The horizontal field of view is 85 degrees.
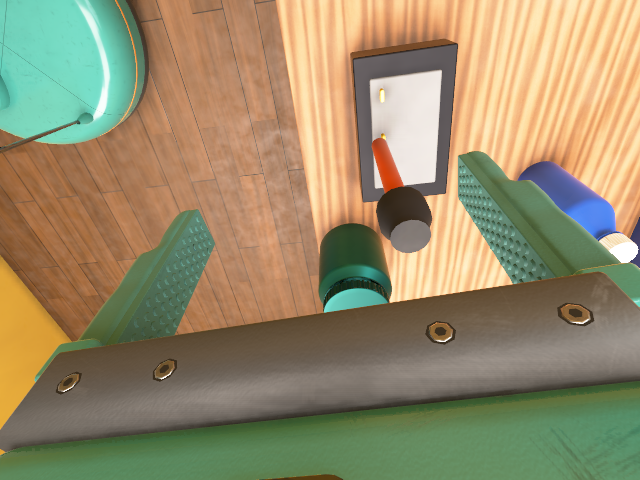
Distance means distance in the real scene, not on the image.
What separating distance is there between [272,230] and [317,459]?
4.488ft

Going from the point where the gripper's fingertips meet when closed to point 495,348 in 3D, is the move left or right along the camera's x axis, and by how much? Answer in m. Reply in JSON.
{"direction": "right", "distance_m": 0.024}

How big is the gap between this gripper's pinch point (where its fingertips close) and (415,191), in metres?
0.110

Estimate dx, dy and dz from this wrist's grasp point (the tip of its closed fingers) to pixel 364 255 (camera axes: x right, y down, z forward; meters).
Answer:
(0.053, 0.035, 0.281)

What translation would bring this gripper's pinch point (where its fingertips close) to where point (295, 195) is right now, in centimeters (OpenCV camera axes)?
(-9.4, -15.0, 115.5)

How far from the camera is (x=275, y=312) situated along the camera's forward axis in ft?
5.479

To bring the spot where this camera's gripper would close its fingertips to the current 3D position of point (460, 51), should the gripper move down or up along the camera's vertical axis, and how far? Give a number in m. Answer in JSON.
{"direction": "up", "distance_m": 0.185}

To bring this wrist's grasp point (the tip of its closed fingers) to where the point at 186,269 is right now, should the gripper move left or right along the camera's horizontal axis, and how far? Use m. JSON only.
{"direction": "left", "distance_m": 0.054}

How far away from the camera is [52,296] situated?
1636mm

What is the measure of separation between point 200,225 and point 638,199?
0.577 m

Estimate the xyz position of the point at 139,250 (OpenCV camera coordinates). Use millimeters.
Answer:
(-760, 44, 1470)

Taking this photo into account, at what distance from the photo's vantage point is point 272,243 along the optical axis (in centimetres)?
143.6

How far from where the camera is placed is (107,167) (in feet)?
4.119

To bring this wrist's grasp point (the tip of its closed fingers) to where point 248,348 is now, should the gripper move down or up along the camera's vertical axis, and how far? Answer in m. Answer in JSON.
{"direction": "down", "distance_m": 0.036}

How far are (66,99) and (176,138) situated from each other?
0.321 meters

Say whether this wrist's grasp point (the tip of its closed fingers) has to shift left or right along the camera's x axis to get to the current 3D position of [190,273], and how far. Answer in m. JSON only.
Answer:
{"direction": "left", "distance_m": 0.054}

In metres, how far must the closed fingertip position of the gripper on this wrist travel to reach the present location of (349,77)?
0.290

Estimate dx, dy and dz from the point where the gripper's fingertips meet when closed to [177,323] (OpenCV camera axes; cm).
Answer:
(-5.3, 4.5, -2.9)

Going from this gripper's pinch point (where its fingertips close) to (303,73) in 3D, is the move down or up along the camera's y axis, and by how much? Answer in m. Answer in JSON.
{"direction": "up", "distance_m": 0.169}

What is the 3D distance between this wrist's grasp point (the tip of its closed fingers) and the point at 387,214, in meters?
0.089
